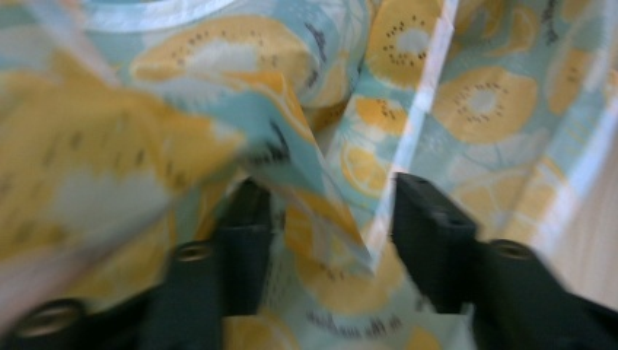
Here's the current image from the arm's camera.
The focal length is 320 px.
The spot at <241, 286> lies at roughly 77 millimetres from the camera.
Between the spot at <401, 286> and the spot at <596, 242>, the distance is 127 millimetres.
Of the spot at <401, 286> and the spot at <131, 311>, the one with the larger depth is the spot at <401, 286>.
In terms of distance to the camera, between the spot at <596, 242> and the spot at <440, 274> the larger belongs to the spot at <596, 242>.
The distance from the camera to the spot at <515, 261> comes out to 72 millimetres.
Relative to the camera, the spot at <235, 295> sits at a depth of 77 millimetres.
